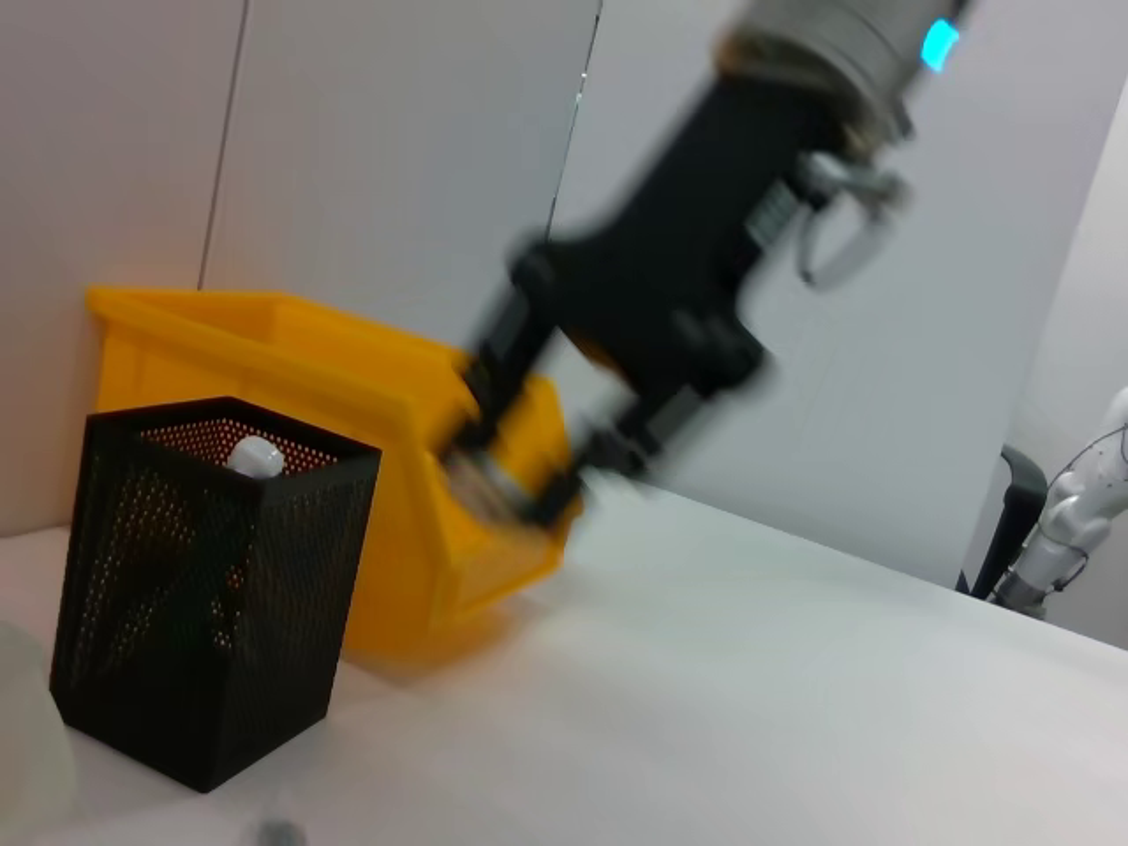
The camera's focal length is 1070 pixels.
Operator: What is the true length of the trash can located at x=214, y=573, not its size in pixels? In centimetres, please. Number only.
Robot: 13.8
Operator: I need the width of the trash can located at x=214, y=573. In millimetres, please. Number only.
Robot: 97
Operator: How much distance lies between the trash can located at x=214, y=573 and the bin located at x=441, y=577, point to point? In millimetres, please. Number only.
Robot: 121
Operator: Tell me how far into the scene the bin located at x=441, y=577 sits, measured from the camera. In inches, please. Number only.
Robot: 17.6
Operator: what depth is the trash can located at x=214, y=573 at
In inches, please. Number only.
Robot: 13.5
